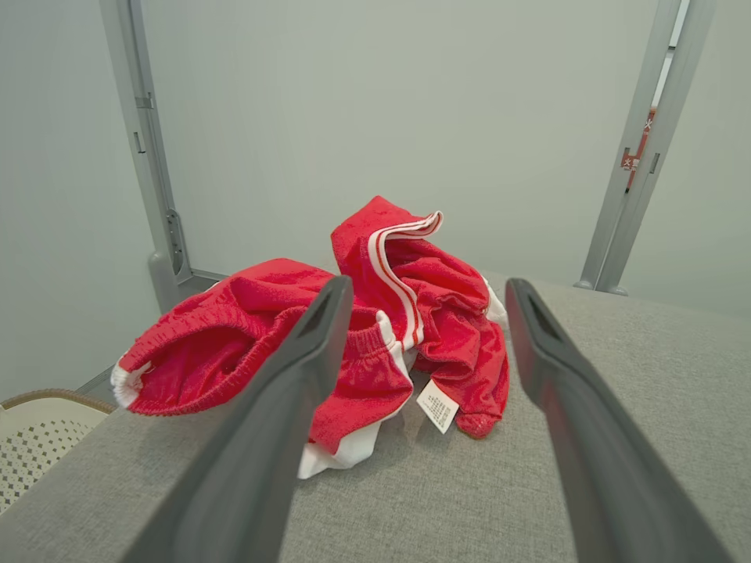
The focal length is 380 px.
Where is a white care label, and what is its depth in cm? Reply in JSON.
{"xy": [438, 405], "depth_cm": 24.9}
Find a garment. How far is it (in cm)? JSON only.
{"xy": [414, 282], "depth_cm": 28.5}
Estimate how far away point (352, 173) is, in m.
0.796
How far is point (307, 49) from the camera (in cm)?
71.4
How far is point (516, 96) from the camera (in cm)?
66.1
